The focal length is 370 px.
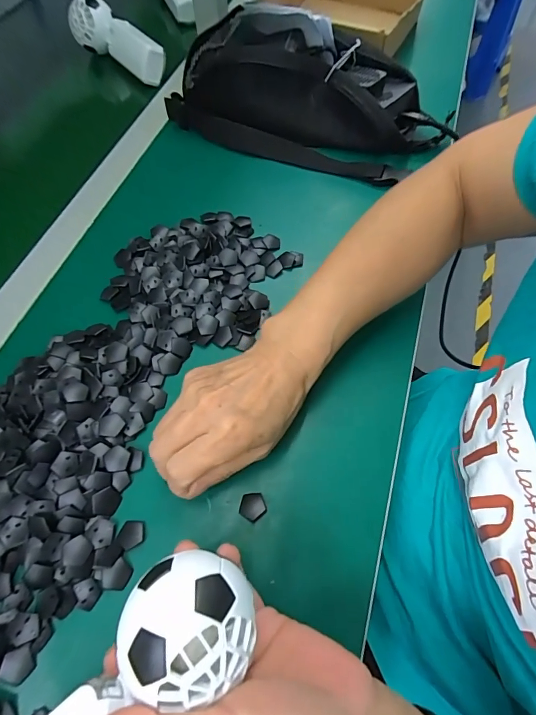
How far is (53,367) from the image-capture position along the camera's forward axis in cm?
31.1

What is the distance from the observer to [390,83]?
413 mm

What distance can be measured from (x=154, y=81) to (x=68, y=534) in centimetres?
56.1

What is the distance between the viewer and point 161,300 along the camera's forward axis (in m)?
0.346

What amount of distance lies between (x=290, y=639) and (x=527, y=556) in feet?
0.406

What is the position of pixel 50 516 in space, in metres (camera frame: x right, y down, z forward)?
(-0.148, 0.108, 0.258)

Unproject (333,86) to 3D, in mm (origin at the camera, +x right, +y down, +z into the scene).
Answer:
(71, -297, 406)

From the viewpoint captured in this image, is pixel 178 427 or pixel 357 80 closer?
pixel 178 427

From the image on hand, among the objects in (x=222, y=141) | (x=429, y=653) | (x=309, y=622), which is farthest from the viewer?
(x=222, y=141)

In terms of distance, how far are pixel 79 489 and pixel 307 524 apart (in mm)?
163

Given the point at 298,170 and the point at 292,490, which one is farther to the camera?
the point at 298,170

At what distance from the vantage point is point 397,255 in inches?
10.93

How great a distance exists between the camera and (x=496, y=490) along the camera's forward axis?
213 millimetres

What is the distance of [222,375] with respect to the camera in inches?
10.19

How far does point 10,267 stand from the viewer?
1.151m

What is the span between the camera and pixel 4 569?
0.829 feet

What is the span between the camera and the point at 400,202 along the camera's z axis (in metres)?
0.284

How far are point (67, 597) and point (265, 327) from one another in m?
0.223

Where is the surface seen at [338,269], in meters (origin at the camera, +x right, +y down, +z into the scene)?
(0.052, -0.065, 0.275)

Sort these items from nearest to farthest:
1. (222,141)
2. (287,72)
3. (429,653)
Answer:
(429,653) → (287,72) → (222,141)

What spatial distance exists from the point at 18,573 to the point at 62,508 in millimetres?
48

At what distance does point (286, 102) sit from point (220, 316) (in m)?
0.266

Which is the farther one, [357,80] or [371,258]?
[357,80]
